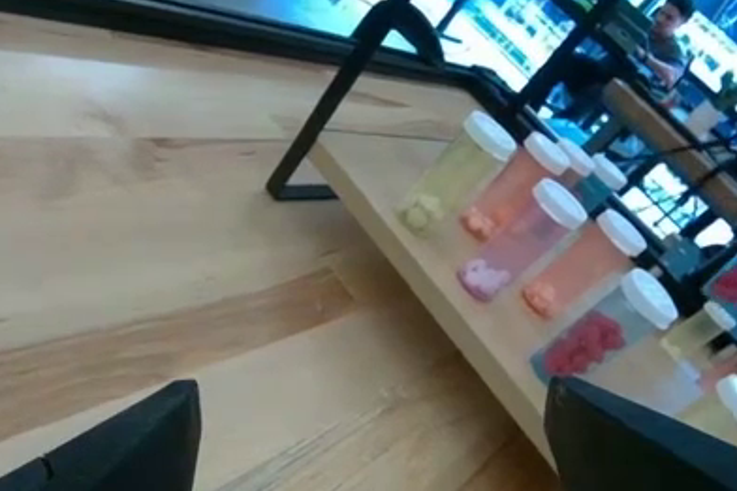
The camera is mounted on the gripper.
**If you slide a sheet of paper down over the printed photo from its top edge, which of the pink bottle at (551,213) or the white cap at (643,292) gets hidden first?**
the pink bottle

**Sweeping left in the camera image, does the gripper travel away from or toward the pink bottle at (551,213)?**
away from

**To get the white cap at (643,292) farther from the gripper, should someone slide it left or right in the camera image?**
right

